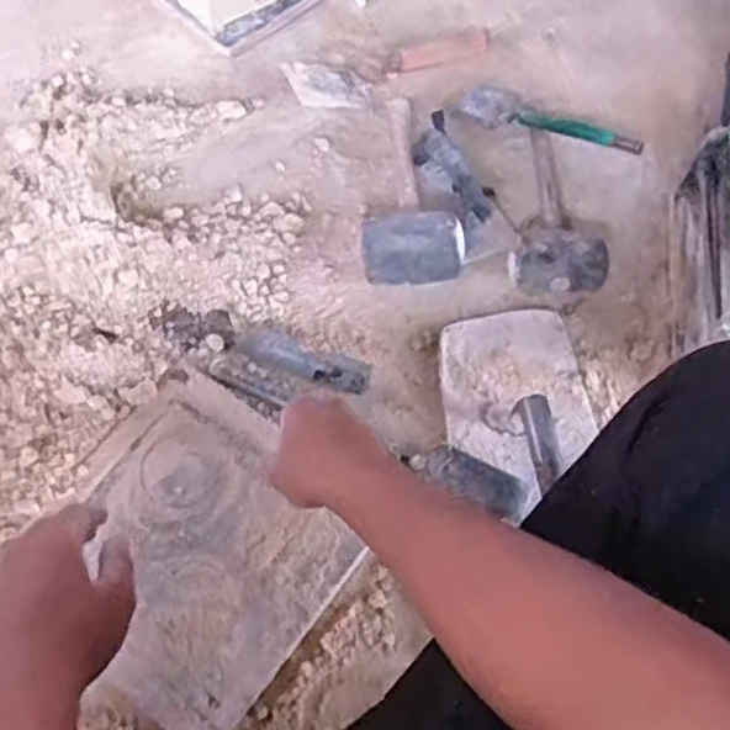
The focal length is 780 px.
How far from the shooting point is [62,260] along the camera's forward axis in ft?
2.529

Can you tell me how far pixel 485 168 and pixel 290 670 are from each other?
0.579 meters

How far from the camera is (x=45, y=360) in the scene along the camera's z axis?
72.5 centimetres

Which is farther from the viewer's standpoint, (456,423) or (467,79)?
(467,79)

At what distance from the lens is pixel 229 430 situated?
27.76 inches

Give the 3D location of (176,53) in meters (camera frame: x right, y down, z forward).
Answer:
(-0.229, -0.379, 0.954)

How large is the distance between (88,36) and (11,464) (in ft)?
1.882

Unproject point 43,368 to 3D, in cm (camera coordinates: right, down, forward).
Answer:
(-29.1, 0.3, 71.0)

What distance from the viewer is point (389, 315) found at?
77.2 centimetres

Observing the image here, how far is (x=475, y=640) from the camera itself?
0.358 meters

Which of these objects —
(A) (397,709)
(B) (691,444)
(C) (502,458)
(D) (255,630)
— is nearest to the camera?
(B) (691,444)

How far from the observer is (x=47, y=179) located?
0.821 meters

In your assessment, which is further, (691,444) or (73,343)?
(73,343)

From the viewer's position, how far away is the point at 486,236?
81.4 centimetres

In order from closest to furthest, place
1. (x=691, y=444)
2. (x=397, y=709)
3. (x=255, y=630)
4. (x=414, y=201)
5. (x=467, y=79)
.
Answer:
(x=691, y=444) → (x=397, y=709) → (x=255, y=630) → (x=414, y=201) → (x=467, y=79)

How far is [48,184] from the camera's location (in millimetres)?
810

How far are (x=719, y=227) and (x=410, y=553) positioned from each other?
1.644ft

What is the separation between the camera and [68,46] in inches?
37.51

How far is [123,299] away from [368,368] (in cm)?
24.8

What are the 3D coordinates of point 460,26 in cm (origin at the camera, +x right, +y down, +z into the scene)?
(12.0, -42.6, 98.7)

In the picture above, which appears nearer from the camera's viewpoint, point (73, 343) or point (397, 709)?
point (397, 709)

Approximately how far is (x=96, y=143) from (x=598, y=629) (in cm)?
70.8

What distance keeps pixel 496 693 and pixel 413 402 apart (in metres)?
0.400
